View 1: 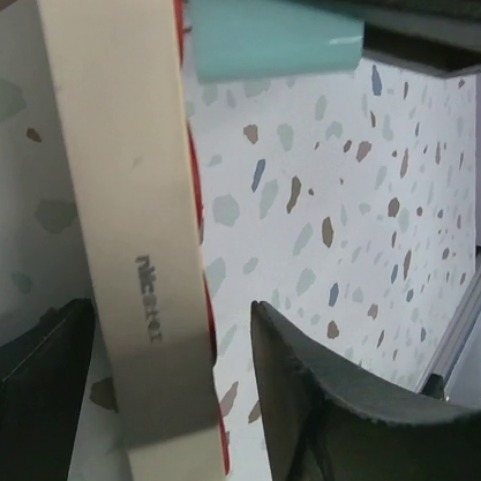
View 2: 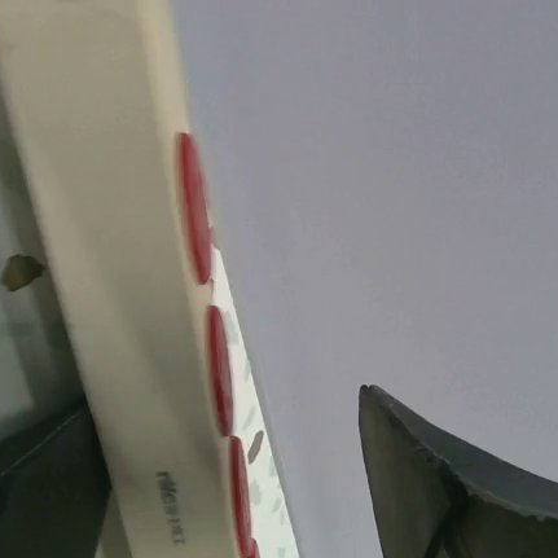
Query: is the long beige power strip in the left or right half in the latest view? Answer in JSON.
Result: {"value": "left"}
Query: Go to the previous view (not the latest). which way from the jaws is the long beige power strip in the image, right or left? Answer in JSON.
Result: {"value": "left"}
